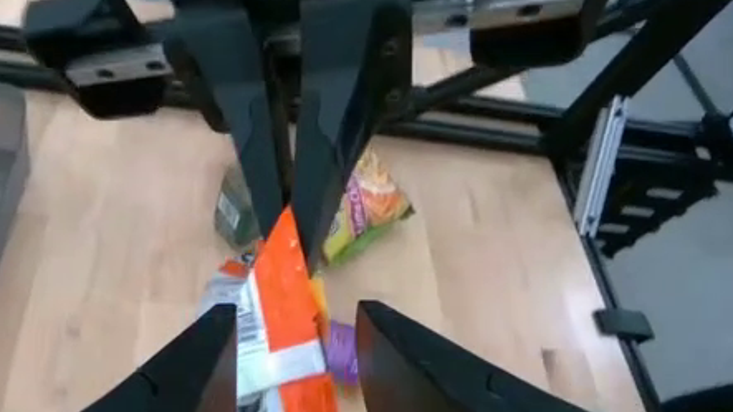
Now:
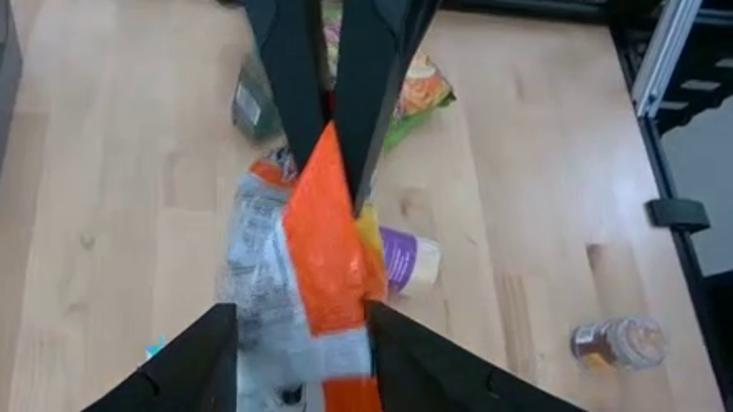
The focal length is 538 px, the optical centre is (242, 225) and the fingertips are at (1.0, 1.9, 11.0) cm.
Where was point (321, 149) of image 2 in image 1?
[281, 224]
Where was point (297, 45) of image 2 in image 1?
[266, 156]
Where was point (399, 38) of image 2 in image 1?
[337, 151]
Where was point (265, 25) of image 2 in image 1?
[243, 141]
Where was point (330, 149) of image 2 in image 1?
[288, 226]
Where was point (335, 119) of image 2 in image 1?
[291, 205]
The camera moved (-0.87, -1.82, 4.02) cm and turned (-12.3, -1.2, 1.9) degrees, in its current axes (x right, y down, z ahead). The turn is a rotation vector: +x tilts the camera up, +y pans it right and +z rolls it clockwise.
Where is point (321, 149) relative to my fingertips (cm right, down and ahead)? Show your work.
In image 1: (281, 224)
Lens distortion: small
Without the rotation = (281, 224) rotated by (12.3, 1.2, -1.9) degrees = (291, 105)
Disparity in y = 105 - 149 = -44 px
Pixels from centre = 105 - 225 = -120 px
Depth = (focal length * move down - pixels from centre * move ahead) / disparity = (538 * (-1.82) - (-120) * 4.02) / (-44) = (-979.16 - (-482.4)) / (-44) = -496.76 / (-44) = 11.3 cm
Right of the camera = (x - centre x) * depth / focal length = (321 - 242) * 11.3 / 538 = 1.7 cm
Down from the camera = (y - centre y) * depth / focal length = (149 - 225) * 11.3 / 538 = -1.6 cm
Offset = (right, down, depth) - fingertips = (1.7, -1.6, 11.3) - (1.0, 1.9, 11.0) = (0.7, -3.5, 0.3) cm
Between the fingers? no
